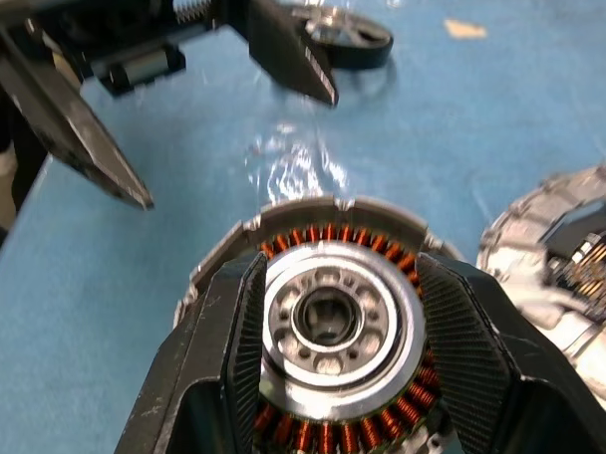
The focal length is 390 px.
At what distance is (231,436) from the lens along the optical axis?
6.4cm

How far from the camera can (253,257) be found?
10.2 centimetres

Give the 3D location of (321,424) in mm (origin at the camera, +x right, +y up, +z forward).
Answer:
(5, -52, 102)

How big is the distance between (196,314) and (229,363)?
0.042 ft

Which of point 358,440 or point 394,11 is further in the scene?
point 394,11

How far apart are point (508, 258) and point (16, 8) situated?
162mm

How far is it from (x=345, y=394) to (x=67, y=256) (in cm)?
14.0

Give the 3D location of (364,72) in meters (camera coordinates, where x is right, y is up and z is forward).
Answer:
(0.039, 0.097, 0.245)

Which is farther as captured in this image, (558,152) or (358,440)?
(558,152)

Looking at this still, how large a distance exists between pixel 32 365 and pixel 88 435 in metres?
0.04

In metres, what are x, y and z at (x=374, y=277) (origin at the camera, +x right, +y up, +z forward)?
(0.023, -0.016, 0.127)

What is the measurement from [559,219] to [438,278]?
5.9 centimetres

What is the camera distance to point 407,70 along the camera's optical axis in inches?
9.63

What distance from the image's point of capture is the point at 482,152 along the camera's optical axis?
7.74 inches

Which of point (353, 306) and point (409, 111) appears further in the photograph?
point (409, 111)

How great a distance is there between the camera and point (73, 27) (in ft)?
0.43

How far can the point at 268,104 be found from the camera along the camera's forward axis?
0.23m

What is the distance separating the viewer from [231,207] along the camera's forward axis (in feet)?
0.61

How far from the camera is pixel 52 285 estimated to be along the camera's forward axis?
0.542 feet

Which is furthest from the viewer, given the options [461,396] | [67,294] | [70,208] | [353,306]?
[70,208]

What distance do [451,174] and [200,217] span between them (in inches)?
4.76

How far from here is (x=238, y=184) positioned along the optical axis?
0.636 feet

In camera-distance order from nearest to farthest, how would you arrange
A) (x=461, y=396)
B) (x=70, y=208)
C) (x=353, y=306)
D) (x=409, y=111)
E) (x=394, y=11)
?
(x=461, y=396) → (x=353, y=306) → (x=70, y=208) → (x=409, y=111) → (x=394, y=11)
